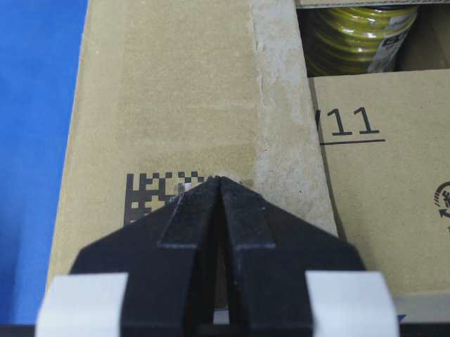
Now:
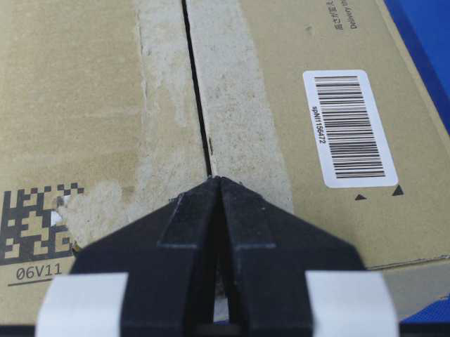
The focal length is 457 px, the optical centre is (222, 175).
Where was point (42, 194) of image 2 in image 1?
[163, 179]
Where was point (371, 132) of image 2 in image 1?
out of view
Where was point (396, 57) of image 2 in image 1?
out of view
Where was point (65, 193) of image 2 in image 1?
[185, 180]
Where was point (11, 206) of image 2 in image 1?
[134, 189]
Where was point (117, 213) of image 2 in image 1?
hidden
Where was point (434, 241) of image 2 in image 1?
out of view
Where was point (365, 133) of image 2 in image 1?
out of view
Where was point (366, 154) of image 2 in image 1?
out of view
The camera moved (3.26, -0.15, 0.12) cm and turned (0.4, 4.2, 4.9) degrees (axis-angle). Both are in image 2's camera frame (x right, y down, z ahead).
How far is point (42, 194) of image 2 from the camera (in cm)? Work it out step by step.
Match in image 1: (163, 179)
Lens distortion: small
Without the rotation = (163, 179) rotated by (-0.4, -4.2, -4.9) degrees = (129, 189)
Disparity in x = 129 - 42 = 87 px
Pixels from centre = 129 - 222 = -93 px
Depth = (focal length * move right - pixels from centre * move ahead) / disparity = (457 * 3.26 - (-93) * 0.12) / 87 = (1489.82 - (-11.16)) / 87 = 1500.98 / 87 = 17.3 cm
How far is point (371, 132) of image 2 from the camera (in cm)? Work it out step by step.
Match in image 1: out of view, so can't triangulate
Depth by eye: about 18.7 cm
